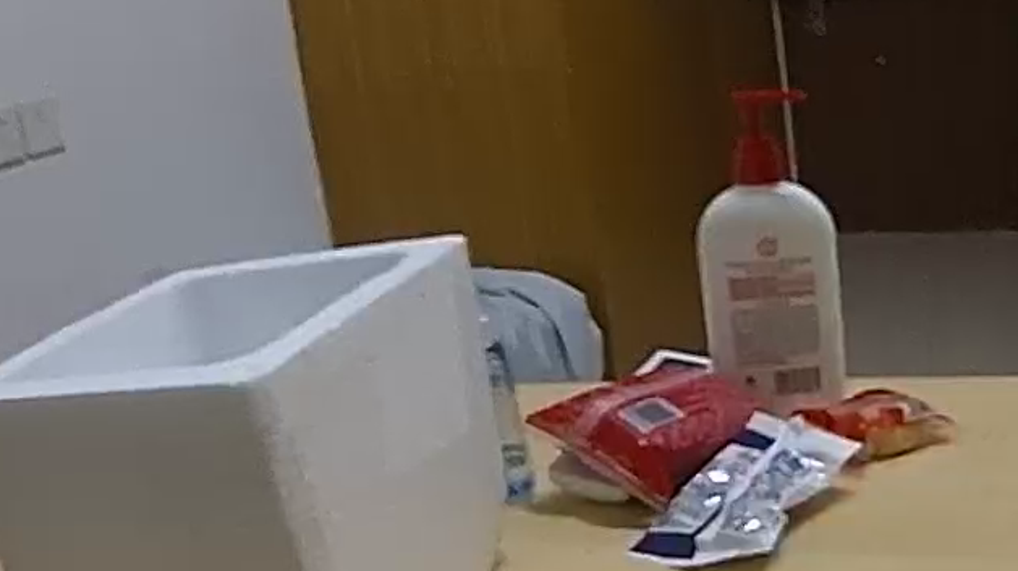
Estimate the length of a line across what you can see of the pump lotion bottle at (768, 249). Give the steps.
Physical span ≈ 8.0 cm
Endpoints: (697, 255), (835, 245)
Apparent span = √((835 − 697)² + (255 − 245)²) = 138 px
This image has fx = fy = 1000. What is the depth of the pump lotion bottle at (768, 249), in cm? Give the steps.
Depth = focal length × physical span / apparent span = 1000 × 8.0 / 138 = 58.0 cm
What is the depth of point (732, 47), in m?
3.120
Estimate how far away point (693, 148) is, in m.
2.574
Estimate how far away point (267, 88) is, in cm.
182.3
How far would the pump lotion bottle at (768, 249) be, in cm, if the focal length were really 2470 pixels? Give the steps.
Depth = focal length × physical span / apparent span = 2470 × 8.0 / 138 = 143.2 cm
